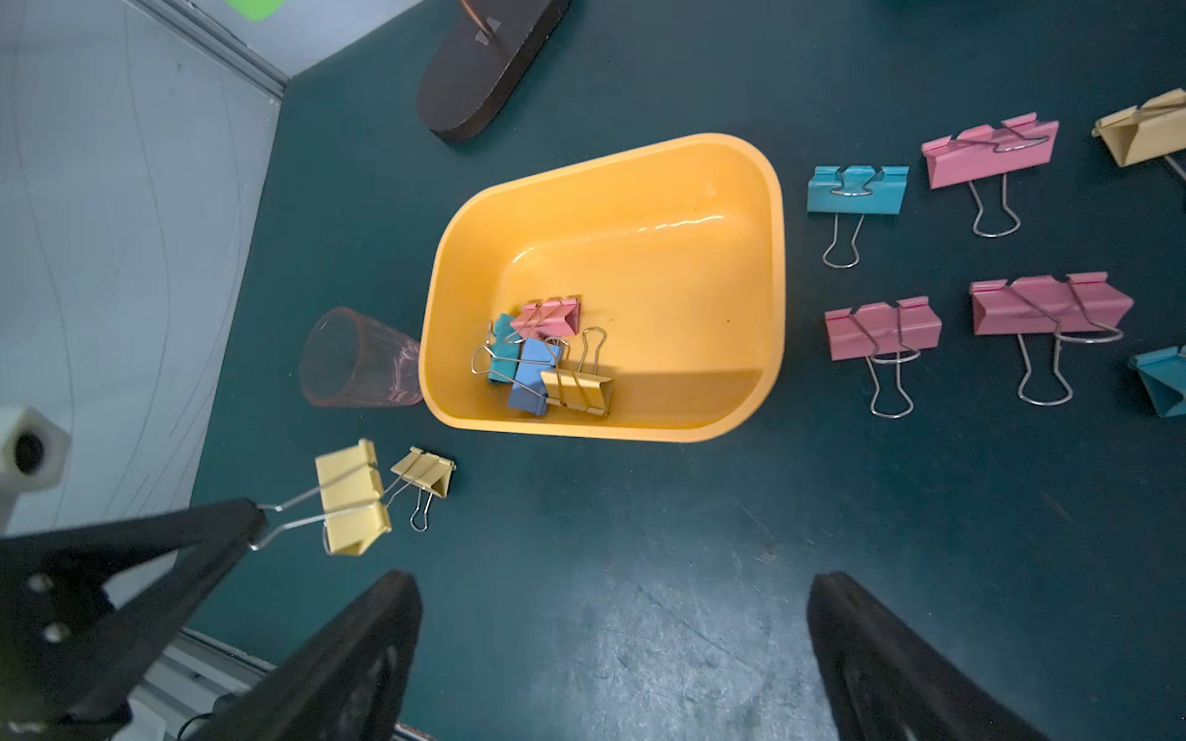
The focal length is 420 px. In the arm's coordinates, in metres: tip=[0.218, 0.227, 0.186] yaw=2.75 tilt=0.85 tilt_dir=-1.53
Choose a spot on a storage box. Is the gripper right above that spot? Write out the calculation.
Storage box: pixel (674, 257)
Going straight down, the gripper lands at: (734, 535)
Offset right in the picture ≈ -0.028 m
Offset up in the picture ≈ 0.176 m
Picture right, in the arm's axes = (cos(yaw), sin(yaw)) = (cos(2.75), sin(2.75)) = (-0.924, 0.382)
Picture up, in the arm's axes = (-sin(yaw), cos(yaw)) = (-0.382, -0.924)
Move = offset right · picture right + offset up · picture up = -0.028 · (-0.924, 0.382) + 0.176 · (-0.382, -0.924) = (-0.041, -0.173) m
New position = tip + move = (0.218, 0.227) + (-0.041, -0.173) = (0.177, 0.054) m
Length of the move = √((-0.041)² + (-0.173)²) = 0.178 m
Lined up (within 0.02 m)? 0.178 ≥ 0.02, so no
